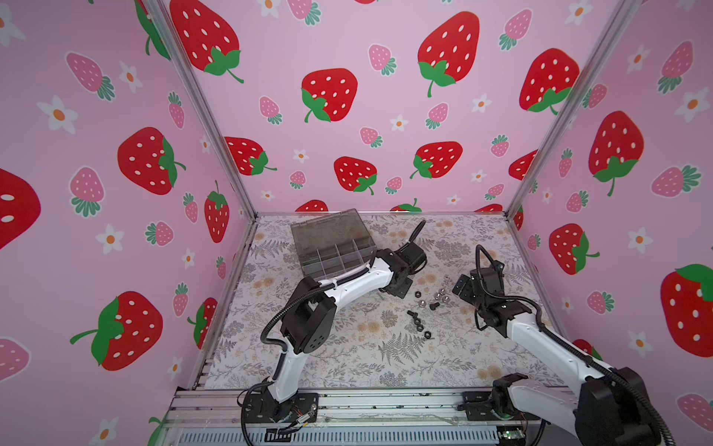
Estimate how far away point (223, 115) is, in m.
0.93
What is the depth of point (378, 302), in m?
0.96
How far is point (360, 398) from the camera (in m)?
0.78
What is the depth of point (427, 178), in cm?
113.6
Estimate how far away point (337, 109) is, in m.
0.92
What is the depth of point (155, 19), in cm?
69.7
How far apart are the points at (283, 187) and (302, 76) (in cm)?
45.3
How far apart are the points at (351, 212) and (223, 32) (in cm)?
73.5
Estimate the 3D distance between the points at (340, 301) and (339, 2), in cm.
76.4
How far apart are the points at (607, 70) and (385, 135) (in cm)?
67.1
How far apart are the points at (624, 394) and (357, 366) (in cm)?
61.1
